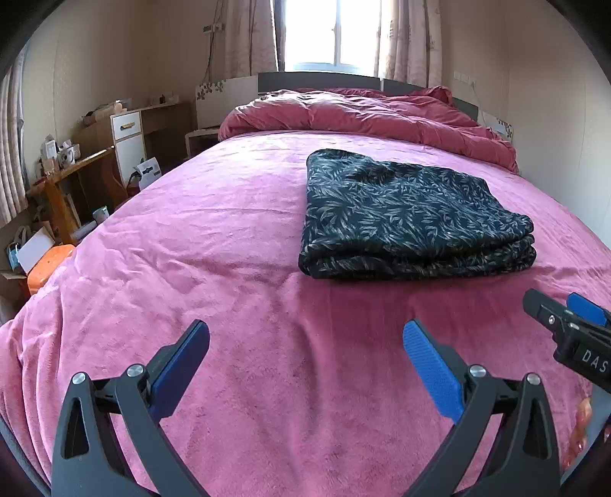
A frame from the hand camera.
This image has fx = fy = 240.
<question>please estimate depth for the point at (174, 94)
Use centimeters.</question>
<answer>146.8</answer>
<question>Need depth of the point at (198, 117) from the camera. Use centimeters.</question>
<answer>157.2</answer>
<question>What's the distance to the point at (288, 65) from the camera position in centimeters?</question>
<answer>145.3</answer>
<question>What depth would a depth sensor at the camera report for the point at (218, 244) in centimeters?</question>
<answer>24.2</answer>
<question>How far does the camera sit from the point at (437, 112) in centimeters?</question>
<answer>115.9</answer>
